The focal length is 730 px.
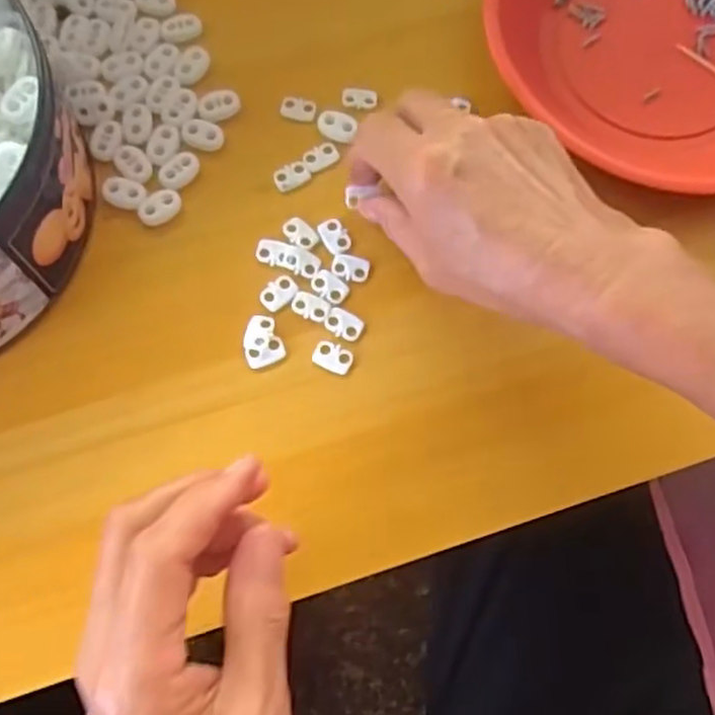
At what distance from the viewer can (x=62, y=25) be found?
39.1 cm

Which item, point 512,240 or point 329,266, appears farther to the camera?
point 329,266

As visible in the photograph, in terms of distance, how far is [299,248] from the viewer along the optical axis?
36.7 cm

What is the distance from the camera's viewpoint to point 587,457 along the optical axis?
1.094 ft

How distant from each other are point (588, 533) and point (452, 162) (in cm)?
21.4

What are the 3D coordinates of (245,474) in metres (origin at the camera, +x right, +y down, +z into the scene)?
(-0.039, 0.041, 0.257)

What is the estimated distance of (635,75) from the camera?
40.8 centimetres

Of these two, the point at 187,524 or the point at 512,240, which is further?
the point at 512,240

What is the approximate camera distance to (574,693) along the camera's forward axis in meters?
0.387

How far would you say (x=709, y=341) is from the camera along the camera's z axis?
0.889 ft

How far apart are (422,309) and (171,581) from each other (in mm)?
183

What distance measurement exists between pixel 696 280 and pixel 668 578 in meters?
0.193

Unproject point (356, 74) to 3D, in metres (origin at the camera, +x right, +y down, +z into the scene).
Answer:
(0.000, -0.155, 0.401)

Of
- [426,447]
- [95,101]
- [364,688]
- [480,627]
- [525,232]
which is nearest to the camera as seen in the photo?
[525,232]

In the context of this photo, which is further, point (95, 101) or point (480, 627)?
point (480, 627)

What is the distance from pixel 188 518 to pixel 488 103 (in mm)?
275

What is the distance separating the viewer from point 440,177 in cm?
29.7

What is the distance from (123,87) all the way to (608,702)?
41.1 centimetres

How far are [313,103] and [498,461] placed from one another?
0.209 metres

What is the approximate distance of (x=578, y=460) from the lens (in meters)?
0.334

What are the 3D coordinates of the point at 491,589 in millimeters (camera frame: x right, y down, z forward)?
(75, 129, 412)

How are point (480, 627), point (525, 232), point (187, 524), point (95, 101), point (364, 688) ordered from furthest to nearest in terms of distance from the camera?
point (364, 688) > point (480, 627) > point (95, 101) > point (525, 232) > point (187, 524)

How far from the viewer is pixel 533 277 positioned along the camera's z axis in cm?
28.9
